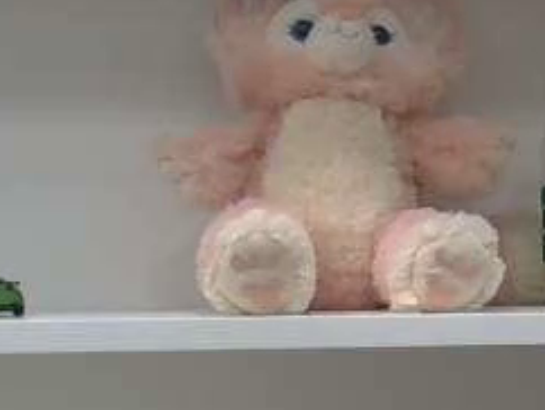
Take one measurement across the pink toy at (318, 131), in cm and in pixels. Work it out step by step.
Physical size: about 20.9 cm
Edge pixels: (203, 131), (501, 131)
Size in pixels = 501 - 203 = 298 px
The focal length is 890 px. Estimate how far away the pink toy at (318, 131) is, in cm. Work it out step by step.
Distance = focal length * physical size / size in pixels = 890 * 20.9 / 298 = 62.4 cm
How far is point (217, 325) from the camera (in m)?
0.494
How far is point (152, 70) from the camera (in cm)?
72.2
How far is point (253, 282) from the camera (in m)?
0.514
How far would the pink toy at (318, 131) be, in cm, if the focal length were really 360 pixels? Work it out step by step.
Distance = focal length * physical size / size in pixels = 360 * 20.9 / 298 = 25.2 cm
